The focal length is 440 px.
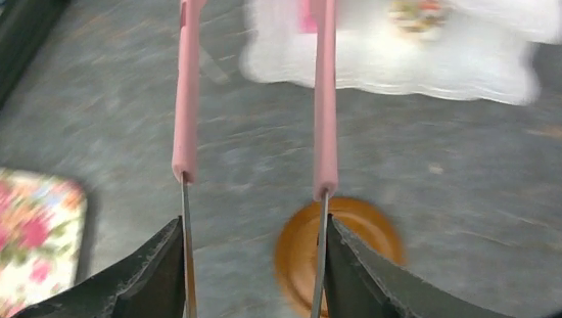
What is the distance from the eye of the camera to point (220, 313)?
36.9cm

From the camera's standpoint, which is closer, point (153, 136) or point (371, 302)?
point (371, 302)

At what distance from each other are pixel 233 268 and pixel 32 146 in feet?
0.69

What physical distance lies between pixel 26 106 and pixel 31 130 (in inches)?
0.88

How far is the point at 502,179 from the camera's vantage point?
397 mm

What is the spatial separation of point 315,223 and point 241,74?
148mm

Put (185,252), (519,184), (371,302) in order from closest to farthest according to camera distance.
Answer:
(371,302) → (185,252) → (519,184)

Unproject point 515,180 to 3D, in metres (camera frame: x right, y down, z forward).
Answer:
(0.206, 0.019, 0.397)

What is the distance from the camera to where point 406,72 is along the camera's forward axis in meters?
0.39

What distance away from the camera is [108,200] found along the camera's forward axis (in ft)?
1.24

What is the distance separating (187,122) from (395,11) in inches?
11.19

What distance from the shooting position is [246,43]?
1.328 ft

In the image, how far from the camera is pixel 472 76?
392 mm

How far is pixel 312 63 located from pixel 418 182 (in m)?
0.14

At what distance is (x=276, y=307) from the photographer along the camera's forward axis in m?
0.37

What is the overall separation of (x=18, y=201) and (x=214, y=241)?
17.4 centimetres

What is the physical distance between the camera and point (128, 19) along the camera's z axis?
403 mm

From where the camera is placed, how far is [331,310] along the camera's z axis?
0.12 meters

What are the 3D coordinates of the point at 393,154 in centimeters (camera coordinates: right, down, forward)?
(9.9, -0.3, 39.6)

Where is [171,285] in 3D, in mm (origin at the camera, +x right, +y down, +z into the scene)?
(-28, 32, 109)

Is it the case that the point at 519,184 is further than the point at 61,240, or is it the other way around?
the point at 519,184

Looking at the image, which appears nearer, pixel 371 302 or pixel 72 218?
pixel 371 302

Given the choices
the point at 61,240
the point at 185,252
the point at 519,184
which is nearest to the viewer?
the point at 185,252
